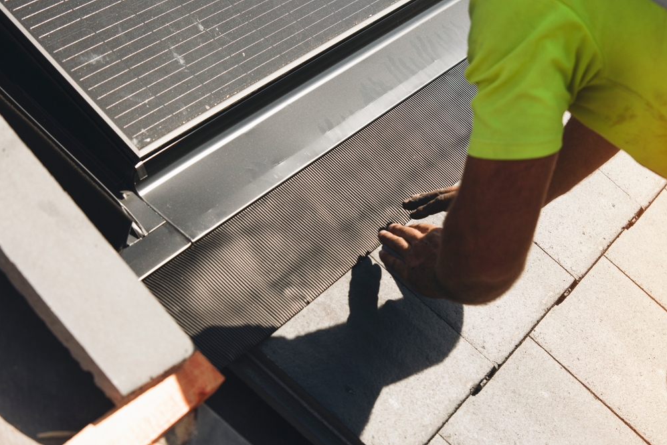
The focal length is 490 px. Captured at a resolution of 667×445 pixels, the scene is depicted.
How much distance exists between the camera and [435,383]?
2004 mm

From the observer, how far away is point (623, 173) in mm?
2939

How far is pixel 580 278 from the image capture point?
8.02 ft

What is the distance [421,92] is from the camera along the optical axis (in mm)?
2645

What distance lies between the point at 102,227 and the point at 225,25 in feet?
3.85

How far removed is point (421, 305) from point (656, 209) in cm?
192

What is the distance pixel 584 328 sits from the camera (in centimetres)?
243

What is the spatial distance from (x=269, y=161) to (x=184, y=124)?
39cm

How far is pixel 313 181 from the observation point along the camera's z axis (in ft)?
7.30

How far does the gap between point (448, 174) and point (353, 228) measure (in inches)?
23.3

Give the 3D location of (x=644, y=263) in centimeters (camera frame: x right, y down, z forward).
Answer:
(176, 23, 279)

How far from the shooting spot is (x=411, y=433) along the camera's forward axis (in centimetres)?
190

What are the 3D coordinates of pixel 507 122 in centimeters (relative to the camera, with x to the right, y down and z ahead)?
(36, -21, 103)

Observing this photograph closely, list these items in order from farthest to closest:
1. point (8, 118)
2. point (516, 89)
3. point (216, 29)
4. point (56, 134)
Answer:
point (216, 29) → point (56, 134) → point (8, 118) → point (516, 89)

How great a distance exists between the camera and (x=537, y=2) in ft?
3.35

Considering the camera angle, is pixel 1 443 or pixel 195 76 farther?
pixel 195 76

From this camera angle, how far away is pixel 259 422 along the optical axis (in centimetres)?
203

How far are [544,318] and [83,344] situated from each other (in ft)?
6.79

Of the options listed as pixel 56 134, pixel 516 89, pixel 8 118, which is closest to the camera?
pixel 516 89

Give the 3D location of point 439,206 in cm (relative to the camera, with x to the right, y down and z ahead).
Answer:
(45, -7, 208)

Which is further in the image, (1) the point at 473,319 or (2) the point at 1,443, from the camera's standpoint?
(1) the point at 473,319

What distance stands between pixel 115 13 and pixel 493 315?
213cm

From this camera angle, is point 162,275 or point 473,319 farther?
point 473,319
